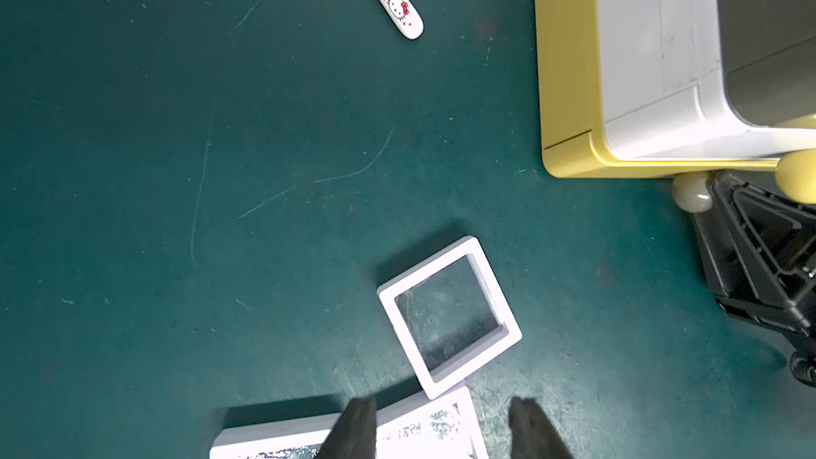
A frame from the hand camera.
1. how much do i slide the jaws over and up or down so they're lined up on the white patterned handle at pixel column 397, row 6
a: 3 cm to the left / 8 cm up
b: 3 cm to the right / 8 cm down
c: 3 cm to the left / 8 cm down
d: 3 cm to the right / 8 cm up
a: 3 cm to the left / 8 cm up
2. How far back from the lens is the white patterned handle at pixel column 397, row 6?
a: 208 cm
b: 51 cm
c: 103 cm
d: 25 cm
d: 25 cm
